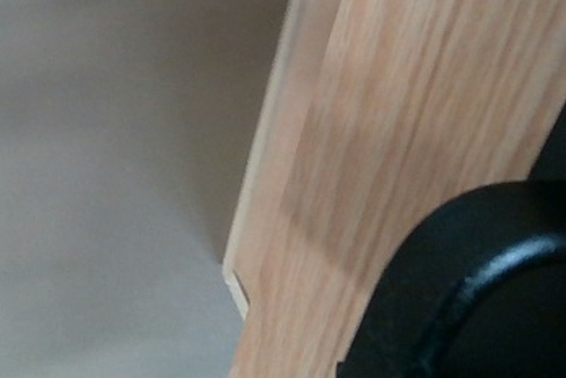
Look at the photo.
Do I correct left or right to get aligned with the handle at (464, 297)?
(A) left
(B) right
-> (B) right
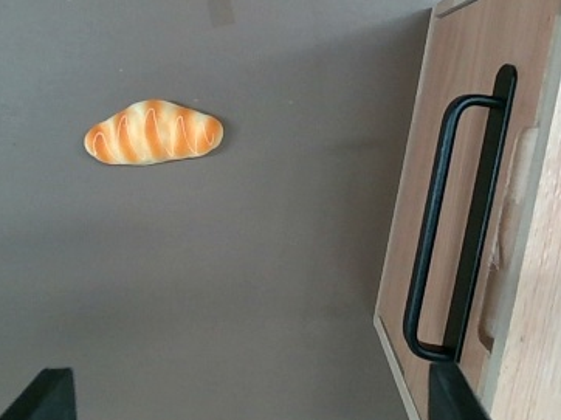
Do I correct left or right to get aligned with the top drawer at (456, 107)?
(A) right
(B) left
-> (A) right
